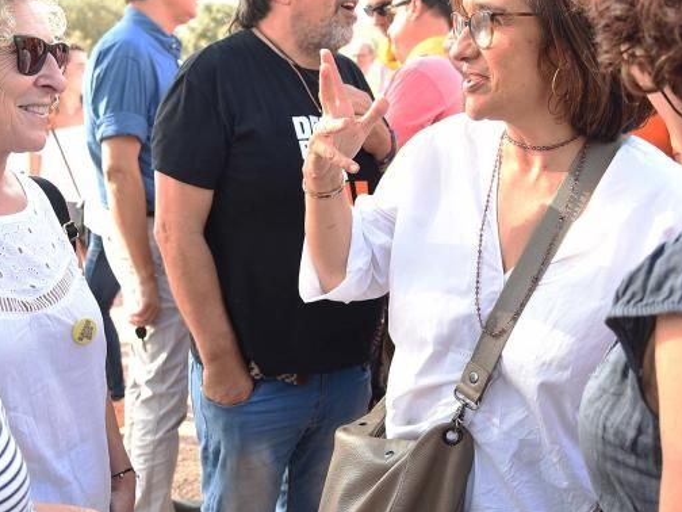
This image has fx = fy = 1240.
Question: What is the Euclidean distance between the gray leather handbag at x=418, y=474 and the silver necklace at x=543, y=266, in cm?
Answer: Approximately 33.8 centimeters.

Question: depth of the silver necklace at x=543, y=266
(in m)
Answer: Somewhere near 1.719 meters.

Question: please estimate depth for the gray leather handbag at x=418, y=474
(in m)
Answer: 1.748 meters or so.

